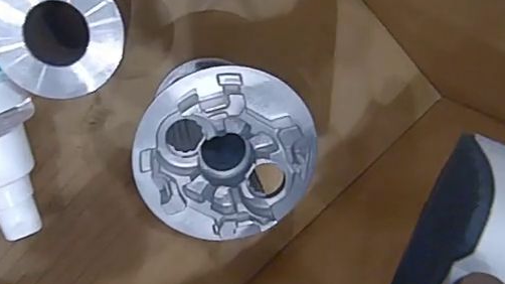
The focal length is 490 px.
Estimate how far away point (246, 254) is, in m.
0.230
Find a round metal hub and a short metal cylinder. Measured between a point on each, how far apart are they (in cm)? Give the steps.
Round metal hub: at (219, 152), depth ≈ 15.8 cm
Short metal cylinder: at (53, 26), depth ≈ 14.4 cm
Difference across the image ≈ 6.3 cm
Depth difference = 15.8 - 14.4 = 1.4 cm
Straight-line distance = √(difference across the image² + depth difference²) = √(6.3² + 1.4²) = 6.5 cm
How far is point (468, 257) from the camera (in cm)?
8.0
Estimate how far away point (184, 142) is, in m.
0.156
